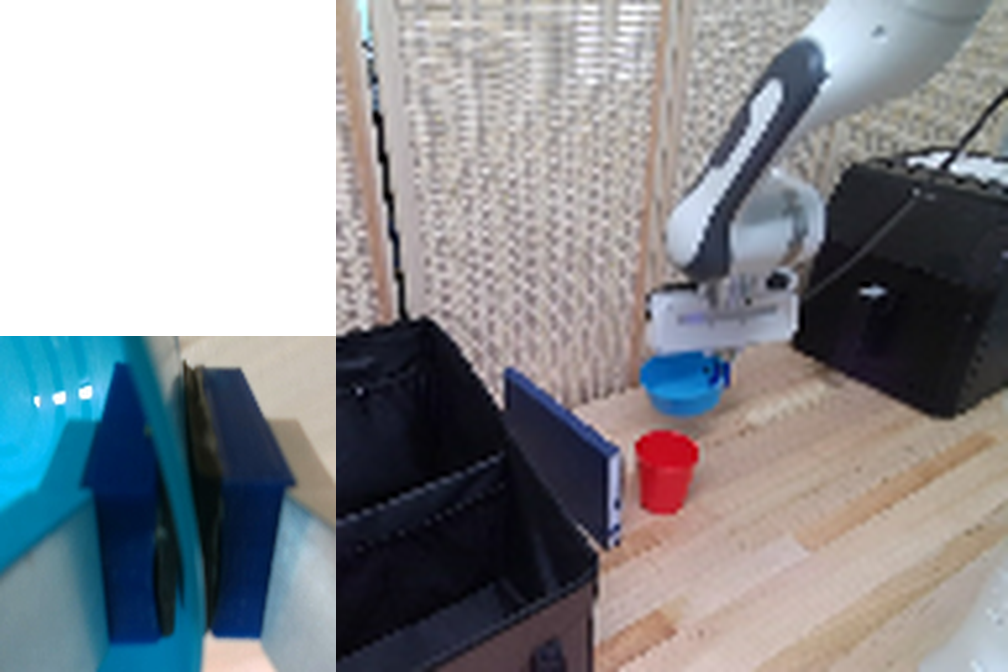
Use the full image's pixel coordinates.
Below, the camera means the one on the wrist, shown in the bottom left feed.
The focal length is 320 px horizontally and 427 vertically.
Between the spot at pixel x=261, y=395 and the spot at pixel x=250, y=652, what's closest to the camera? The spot at pixel x=261, y=395.
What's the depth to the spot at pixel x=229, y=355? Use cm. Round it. Approx. 15cm.
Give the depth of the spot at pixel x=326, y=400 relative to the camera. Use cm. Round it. Approx. 16cm.
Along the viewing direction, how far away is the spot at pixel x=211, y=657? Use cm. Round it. Approx. 24cm.
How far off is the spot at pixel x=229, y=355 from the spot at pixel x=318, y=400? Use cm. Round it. Approx. 5cm.
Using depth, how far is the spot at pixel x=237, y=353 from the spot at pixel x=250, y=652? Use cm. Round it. Approx. 17cm.
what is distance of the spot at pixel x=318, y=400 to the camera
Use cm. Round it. Approx. 16cm.
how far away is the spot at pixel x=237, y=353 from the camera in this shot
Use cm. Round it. Approx. 15cm.
